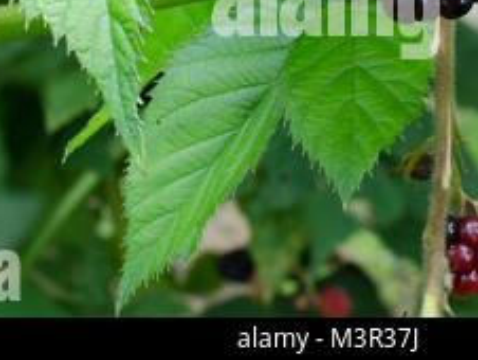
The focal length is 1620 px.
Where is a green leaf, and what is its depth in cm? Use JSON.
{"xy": [197, 147], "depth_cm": 22.6}
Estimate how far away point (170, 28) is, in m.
0.229
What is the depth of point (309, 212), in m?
0.325
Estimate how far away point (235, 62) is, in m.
0.231
